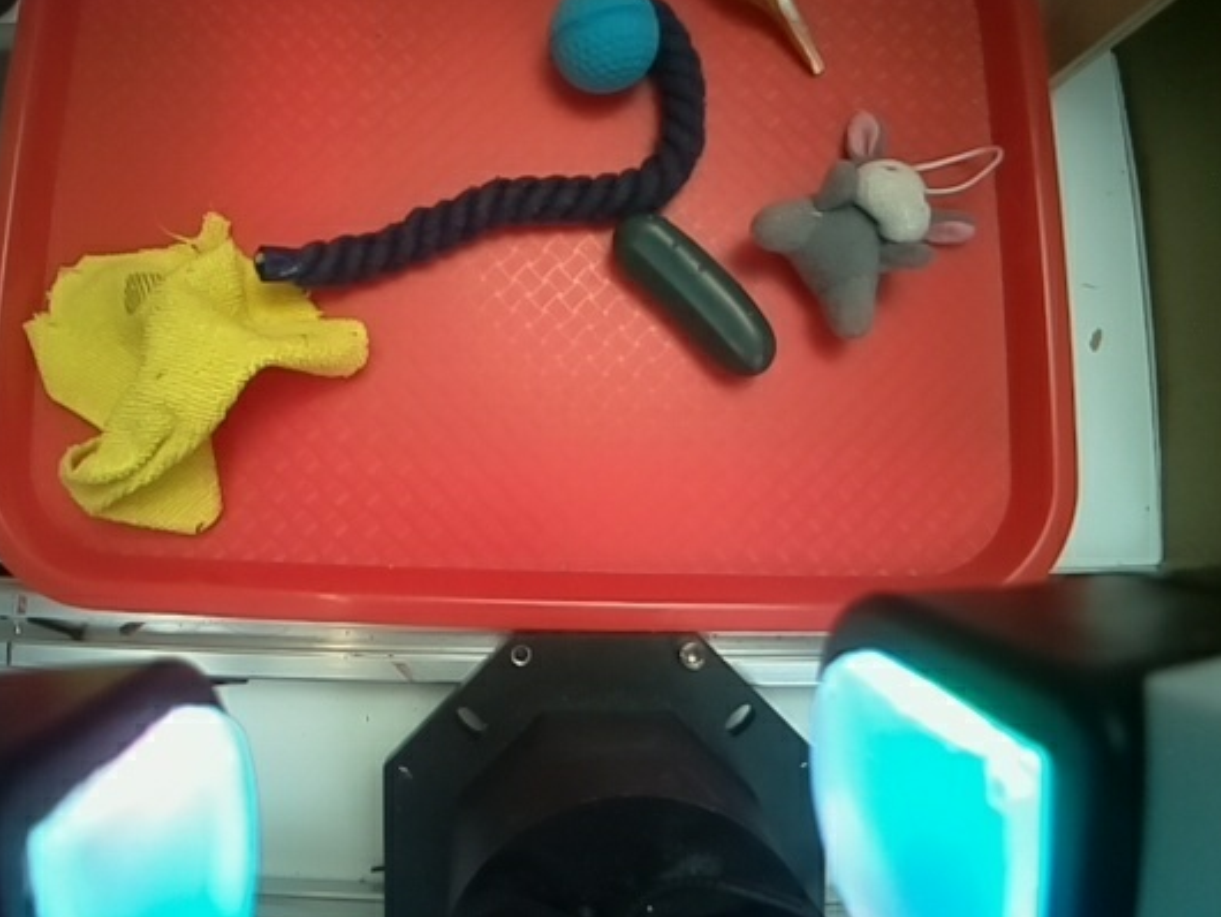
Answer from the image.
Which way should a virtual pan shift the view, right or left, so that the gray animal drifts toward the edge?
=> Left.
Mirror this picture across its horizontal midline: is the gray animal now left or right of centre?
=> Right.
